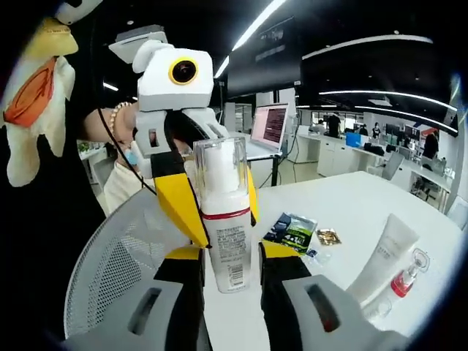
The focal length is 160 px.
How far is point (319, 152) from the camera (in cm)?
270.0
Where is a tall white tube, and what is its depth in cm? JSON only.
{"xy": [220, 157], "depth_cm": 7.8}
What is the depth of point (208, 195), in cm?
8.2
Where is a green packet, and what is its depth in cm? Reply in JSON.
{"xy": [293, 229], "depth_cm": 38.2}
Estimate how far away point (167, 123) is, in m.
0.129
